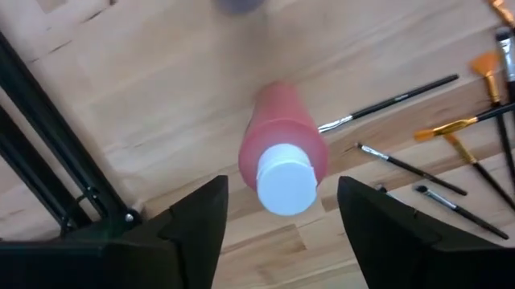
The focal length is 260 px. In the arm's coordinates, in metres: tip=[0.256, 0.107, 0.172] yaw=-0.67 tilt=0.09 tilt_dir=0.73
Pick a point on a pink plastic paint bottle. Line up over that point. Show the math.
Pink plastic paint bottle: pixel (283, 151)
Going straight down, the gripper lands at: (282, 187)
Gap right in the picture ~ 0.001 m
Gap up in the picture ~ 0.013 m
Picture right, in the arm's axes = (cos(yaw), sin(yaw)) = (cos(-0.67), sin(-0.67)) = (0.784, -0.621)
Picture up, in the arm's axes = (-sin(yaw), cos(yaw)) = (0.621, 0.784)
Move = gap right * picture right + gap up * picture up = 0.001 * (0.784, -0.621) + 0.013 * (0.621, 0.784) = (0.009, 0.010) m
Target = tip + move = (0.256, 0.107) + (0.009, 0.010) = (0.265, 0.117) m
Distance to move = sqrt(0.009**2 + 0.010**2) = 0.013 m
Lined up to begin with (within 0.02 m)? 0.013 < 0.02, so yes
